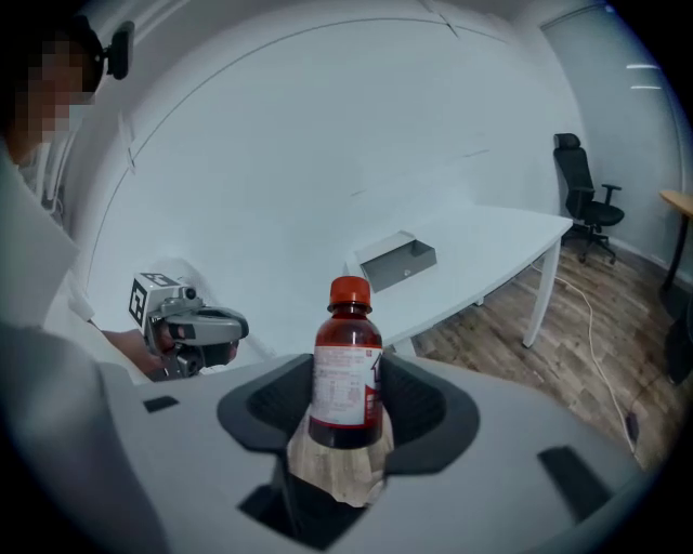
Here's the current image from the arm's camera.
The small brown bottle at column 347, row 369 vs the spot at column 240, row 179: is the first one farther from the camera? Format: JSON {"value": false}
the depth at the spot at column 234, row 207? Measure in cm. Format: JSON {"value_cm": 70.3}
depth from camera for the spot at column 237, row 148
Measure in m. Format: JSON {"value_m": 0.595}
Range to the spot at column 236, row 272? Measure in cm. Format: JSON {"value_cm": 83.1}
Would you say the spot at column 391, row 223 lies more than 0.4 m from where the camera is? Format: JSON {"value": true}
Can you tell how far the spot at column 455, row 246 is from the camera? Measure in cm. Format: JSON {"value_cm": 51.1}
